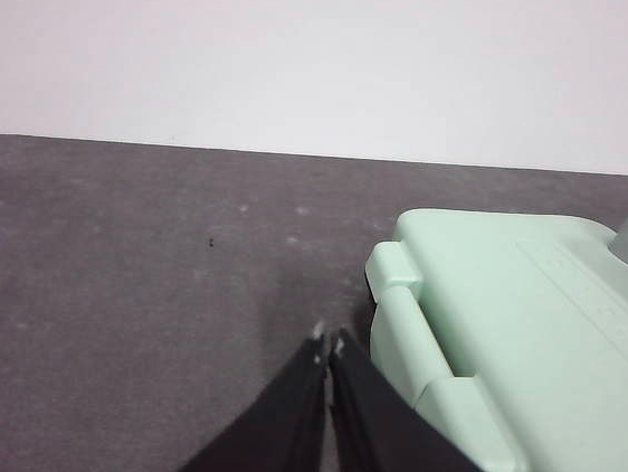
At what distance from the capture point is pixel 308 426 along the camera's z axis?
8.8cm

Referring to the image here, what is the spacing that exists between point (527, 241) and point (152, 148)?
0.527 m

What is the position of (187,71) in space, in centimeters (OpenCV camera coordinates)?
(-16.6, -21.7, 66.9)

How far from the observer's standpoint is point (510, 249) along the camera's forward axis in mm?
318

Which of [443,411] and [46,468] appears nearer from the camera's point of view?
[443,411]

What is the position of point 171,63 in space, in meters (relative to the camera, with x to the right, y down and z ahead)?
(-0.185, -0.224, 0.662)

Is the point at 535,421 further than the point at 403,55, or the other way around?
the point at 403,55

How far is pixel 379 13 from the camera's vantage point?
0.661 meters

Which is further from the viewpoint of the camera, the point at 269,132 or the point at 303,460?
the point at 269,132

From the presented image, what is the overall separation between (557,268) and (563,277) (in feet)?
0.035

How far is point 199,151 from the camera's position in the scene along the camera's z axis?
0.702 metres

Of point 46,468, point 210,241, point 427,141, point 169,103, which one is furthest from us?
point 427,141

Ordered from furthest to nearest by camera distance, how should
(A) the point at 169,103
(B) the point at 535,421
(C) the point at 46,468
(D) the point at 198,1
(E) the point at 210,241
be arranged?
(A) the point at 169,103 > (D) the point at 198,1 > (E) the point at 210,241 > (C) the point at 46,468 > (B) the point at 535,421

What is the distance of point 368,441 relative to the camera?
0.245ft

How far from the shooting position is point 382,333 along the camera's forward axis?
283 millimetres

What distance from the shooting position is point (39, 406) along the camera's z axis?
11.32 inches

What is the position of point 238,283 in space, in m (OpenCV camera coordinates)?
(-0.062, 0.039, 0.417)

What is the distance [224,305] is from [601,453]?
270mm

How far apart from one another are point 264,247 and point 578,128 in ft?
1.869

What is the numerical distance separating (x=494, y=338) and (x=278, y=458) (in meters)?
0.186

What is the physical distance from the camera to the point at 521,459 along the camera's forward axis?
7.25 inches

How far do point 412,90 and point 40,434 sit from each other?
0.610m

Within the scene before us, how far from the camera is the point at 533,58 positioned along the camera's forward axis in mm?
711
